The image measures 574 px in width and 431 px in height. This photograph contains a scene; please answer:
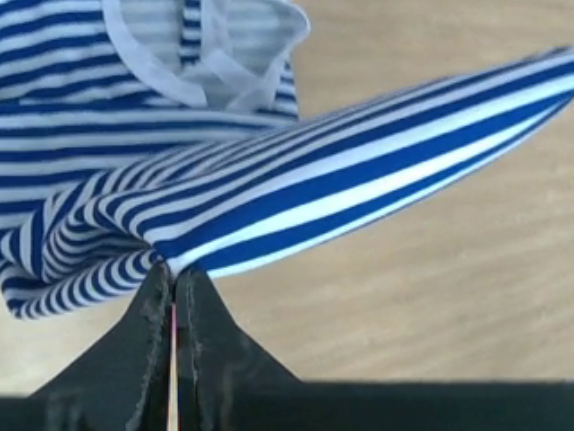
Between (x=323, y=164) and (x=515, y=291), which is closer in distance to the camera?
(x=323, y=164)

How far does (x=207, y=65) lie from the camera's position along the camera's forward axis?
1.071 ft

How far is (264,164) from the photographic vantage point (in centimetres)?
17.4

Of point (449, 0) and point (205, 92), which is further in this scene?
point (449, 0)

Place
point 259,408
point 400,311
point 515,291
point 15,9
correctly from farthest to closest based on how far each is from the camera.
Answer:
point 515,291 > point 400,311 > point 15,9 > point 259,408

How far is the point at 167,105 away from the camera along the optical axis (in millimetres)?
314

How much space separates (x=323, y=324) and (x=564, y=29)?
1.057 feet

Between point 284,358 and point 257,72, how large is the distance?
0.518ft

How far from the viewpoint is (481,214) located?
51.3 centimetres

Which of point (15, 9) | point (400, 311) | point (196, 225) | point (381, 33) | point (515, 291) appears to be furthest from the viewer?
point (515, 291)

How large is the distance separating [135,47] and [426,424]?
0.955 ft

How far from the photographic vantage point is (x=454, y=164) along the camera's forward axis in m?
0.19

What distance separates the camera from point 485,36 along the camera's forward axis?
1.643ft

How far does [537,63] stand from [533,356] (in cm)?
39.9

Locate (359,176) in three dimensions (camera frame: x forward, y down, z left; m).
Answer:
(0.174, -0.009, -0.017)

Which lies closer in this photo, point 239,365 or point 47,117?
point 239,365

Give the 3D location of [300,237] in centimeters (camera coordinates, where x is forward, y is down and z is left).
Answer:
(16.6, 0.5, -0.3)

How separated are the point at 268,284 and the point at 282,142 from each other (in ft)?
0.68

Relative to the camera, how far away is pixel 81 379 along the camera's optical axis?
0.08 meters

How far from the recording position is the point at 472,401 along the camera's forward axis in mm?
36

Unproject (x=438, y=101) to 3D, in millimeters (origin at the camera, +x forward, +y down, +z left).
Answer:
(195, -31, -40)

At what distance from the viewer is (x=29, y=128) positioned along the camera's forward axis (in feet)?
0.89

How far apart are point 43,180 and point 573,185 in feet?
1.51
